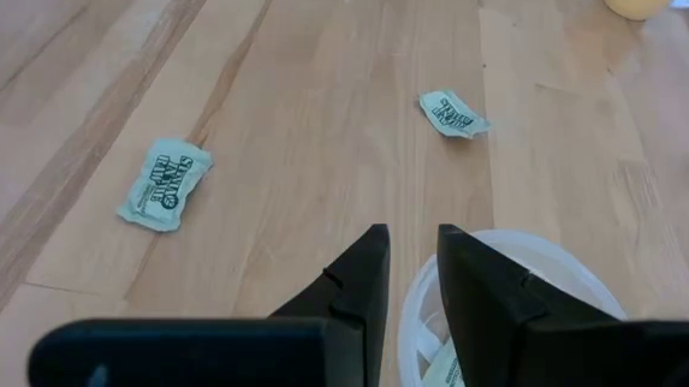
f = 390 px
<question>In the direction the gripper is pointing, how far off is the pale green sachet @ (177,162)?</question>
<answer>Measured along the approach axis, the fingertips are short of the pale green sachet @ (177,162) by 109 mm.</answer>
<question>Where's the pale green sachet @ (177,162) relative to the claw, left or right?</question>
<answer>In the photo, the pale green sachet @ (177,162) is found to the left of the gripper.</answer>
